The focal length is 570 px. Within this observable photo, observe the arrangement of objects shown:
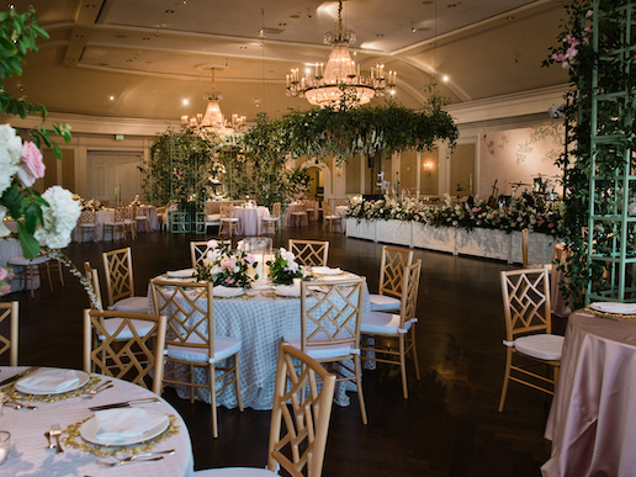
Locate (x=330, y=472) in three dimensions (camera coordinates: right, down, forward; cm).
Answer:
(6, 120, 291)

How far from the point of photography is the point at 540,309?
633cm

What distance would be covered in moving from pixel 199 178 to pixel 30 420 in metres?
14.1

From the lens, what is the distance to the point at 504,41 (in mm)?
11877

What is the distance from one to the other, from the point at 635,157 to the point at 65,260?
15.2 feet

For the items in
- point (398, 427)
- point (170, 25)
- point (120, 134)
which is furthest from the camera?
point (120, 134)

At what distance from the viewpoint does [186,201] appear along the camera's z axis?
1548 centimetres

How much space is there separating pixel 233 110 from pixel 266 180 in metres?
4.74

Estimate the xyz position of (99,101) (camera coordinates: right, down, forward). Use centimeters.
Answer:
(-694, -434, 1768)

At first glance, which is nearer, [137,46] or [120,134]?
[137,46]

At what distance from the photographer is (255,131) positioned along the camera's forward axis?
1446cm

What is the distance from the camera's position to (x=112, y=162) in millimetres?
19333

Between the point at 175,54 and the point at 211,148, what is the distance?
2.62 meters

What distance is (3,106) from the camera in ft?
3.83

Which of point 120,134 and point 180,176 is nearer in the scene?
point 180,176

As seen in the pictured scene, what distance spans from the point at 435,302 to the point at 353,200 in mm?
7616

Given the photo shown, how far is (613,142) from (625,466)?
89.8 inches

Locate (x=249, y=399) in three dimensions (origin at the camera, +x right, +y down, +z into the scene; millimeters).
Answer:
(-459, 1079, 3774)

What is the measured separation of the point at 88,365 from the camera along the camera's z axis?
2369 mm

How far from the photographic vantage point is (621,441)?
8.59 ft

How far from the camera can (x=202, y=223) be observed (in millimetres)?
15626

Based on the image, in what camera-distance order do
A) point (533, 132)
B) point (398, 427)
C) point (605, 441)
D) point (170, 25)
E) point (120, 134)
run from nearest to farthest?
point (605, 441) < point (398, 427) < point (170, 25) < point (533, 132) < point (120, 134)

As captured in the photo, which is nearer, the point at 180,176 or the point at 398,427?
the point at 398,427
